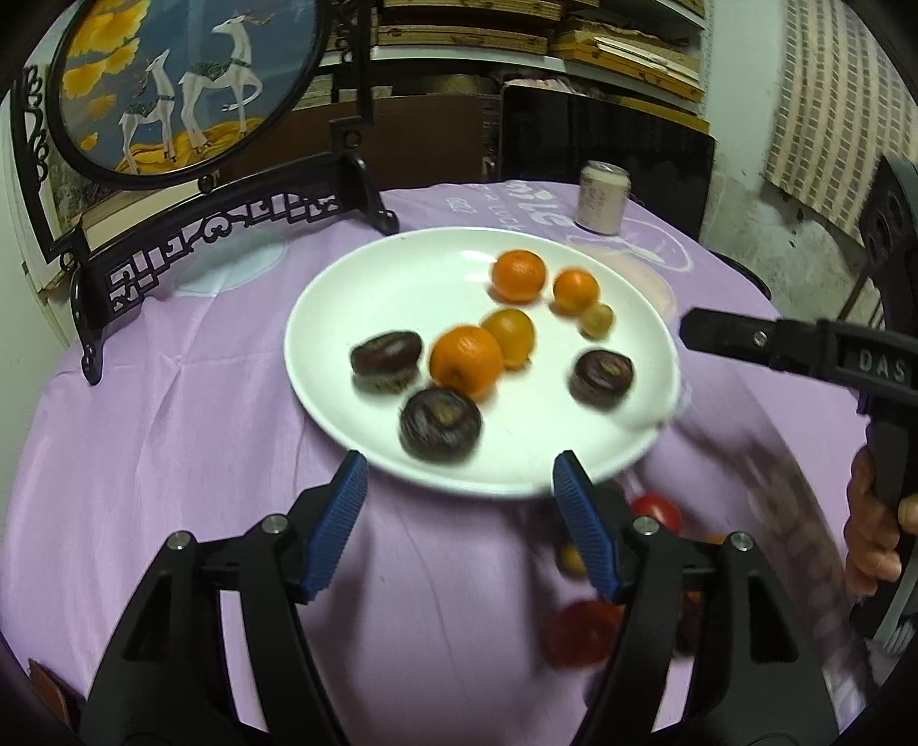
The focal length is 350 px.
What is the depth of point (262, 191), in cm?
30.7
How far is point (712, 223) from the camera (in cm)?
120.3
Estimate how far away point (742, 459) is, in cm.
17.5
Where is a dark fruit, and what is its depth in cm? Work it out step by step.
Position in the image: (441, 423)
Edges: (400, 424), (481, 424)
Apparent span = 481 - 400 = 81 px
Physical span ~ 3.9 cm
Depth = focal length * physical span / apparent span = 350 * 3.9 / 81 = 16.9 cm
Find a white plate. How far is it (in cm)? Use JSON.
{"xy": [422, 280], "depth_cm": 28.8}
